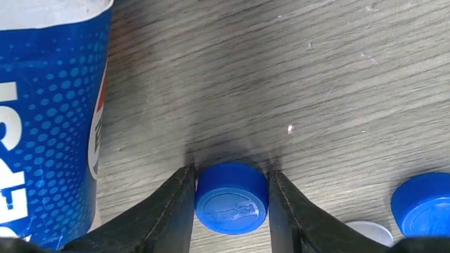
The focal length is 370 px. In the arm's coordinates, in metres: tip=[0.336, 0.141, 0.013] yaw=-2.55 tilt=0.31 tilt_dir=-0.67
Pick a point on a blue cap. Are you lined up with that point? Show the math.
Blue cap: at (231, 192)
Going straight down, the gripper lands at: (230, 179)
Error right in the image: about 0.002 m
Error up in the image: about 0.002 m
Image right, in the arm's axes = (cos(yaw), sin(yaw)) = (cos(-2.55), sin(-2.55)) = (-0.830, -0.558)
Image up, in the arm's axes = (-sin(yaw), cos(yaw)) = (0.558, -0.830)
Move = error right * image right + error up * image up = 0.002 * (-0.830, -0.558) + 0.002 * (0.558, -0.830) = (-0.001, -0.003) m
Target = tip + move = (0.336, 0.141) + (-0.001, -0.003) = (0.335, 0.138) m
Distance to move = sqrt((-0.001)^2 + (-0.003)^2) = 0.003 m
Lined up (within 0.02 m)? 0.003 < 0.02, so yes
